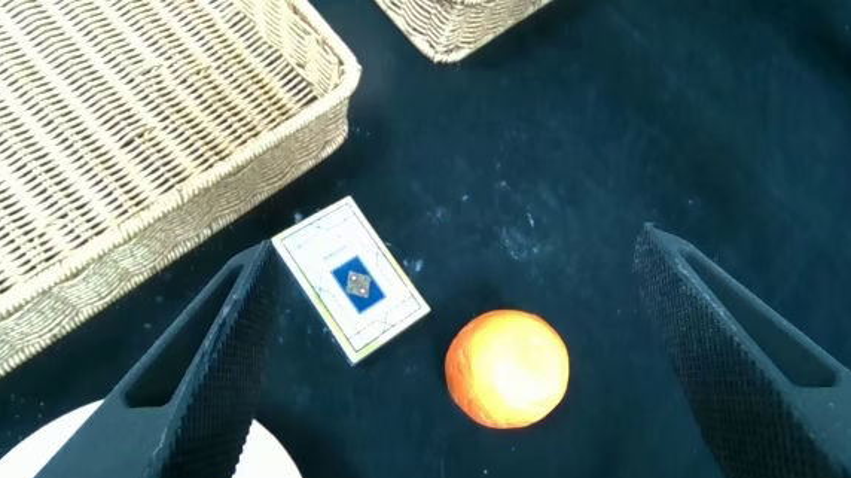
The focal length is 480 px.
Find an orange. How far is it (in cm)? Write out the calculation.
Position in the image: (508, 356)
Edges: (445, 369), (567, 369)
Size in the image = 567 − 445 = 122 px
Actual size ≈ 7.0 cm
Depth = focal length × actual size ÷ size in the image = 480 × 7.0 ÷ 122 = 27.5 cm
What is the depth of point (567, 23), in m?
0.445
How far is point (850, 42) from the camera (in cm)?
53.4
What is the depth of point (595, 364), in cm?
34.3
